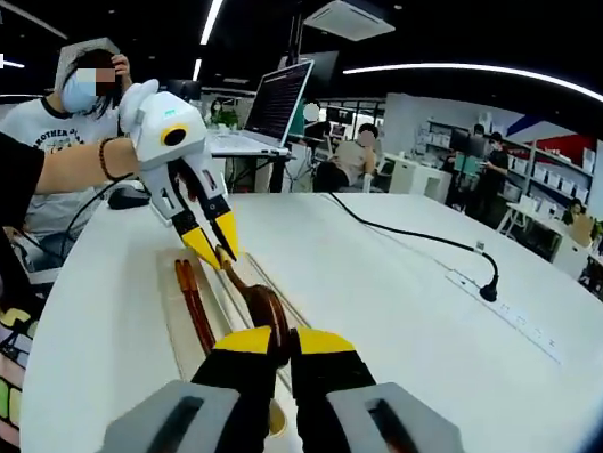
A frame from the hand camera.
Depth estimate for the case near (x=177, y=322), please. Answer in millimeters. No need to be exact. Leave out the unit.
195
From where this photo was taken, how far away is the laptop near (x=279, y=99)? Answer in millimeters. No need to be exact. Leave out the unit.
591
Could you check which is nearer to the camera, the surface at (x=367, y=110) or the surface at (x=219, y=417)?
surface at (x=219, y=417)
